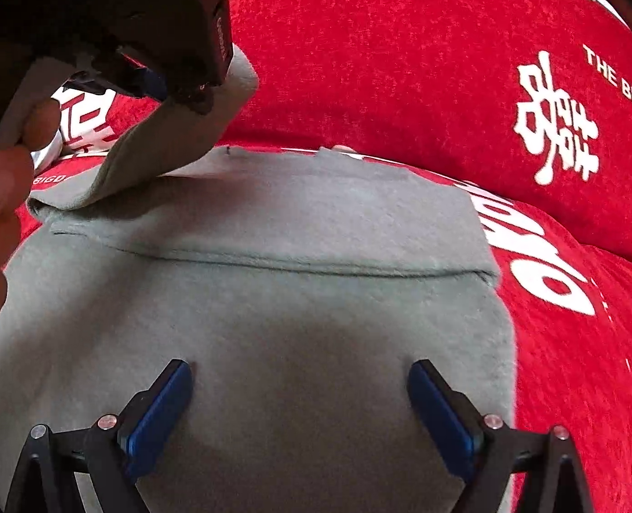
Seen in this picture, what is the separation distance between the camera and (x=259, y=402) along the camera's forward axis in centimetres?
9.8

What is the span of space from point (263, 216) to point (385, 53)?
0.873 ft

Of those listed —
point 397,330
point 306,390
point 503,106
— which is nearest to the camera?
point 306,390

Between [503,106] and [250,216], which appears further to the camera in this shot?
[503,106]

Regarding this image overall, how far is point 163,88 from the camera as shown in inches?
4.94

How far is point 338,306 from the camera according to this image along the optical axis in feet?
0.454

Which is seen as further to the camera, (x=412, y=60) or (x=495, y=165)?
(x=495, y=165)

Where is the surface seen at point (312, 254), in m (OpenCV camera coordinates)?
(-0.002, -0.001, 0.154)

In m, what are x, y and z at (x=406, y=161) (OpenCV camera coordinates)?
(0.126, -0.134, 0.362)

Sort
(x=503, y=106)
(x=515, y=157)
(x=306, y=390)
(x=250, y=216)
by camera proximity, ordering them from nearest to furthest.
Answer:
(x=306, y=390) → (x=250, y=216) → (x=503, y=106) → (x=515, y=157)

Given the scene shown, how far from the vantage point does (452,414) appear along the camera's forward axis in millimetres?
70

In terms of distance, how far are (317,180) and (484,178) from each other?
0.255 metres

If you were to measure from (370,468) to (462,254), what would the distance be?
133 millimetres

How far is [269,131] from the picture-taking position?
1.203ft

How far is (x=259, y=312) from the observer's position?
0.133 meters

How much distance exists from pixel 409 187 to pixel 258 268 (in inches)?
6.84

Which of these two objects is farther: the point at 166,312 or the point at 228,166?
the point at 228,166

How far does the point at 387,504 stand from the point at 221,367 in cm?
8.9

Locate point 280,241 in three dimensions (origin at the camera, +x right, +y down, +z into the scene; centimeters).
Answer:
(-2.1, -0.9, 16.6)

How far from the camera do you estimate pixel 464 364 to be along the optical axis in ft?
0.365

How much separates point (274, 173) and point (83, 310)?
0.206 m

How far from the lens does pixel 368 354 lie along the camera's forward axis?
11.8cm

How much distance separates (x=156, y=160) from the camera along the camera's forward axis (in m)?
0.164
